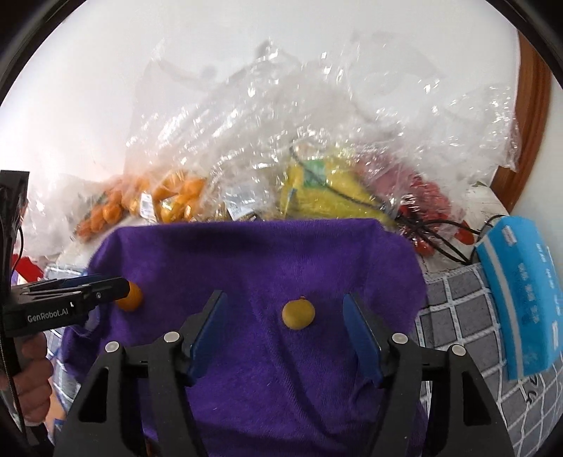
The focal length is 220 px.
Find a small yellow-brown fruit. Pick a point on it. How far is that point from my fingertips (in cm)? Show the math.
Where the fingertips would meet: at (287, 299), depth ≈ 12.9 cm
Small yellow-brown fruit: at (298, 314), depth ≈ 15.7 cm
Ahead = object depth - fingertip depth = 15.7 - 12.9 = 2.8 cm
Right of the fingertips ≈ 0.9 cm
Down from the fingertips ≈ 2.0 cm
Total distance = √(ahead² + right² + down²) = √(2.8² + 0.9² + 2.0²) = 3.6 cm
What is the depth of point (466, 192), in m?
0.22
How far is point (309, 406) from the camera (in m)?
0.12
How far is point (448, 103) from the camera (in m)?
0.21
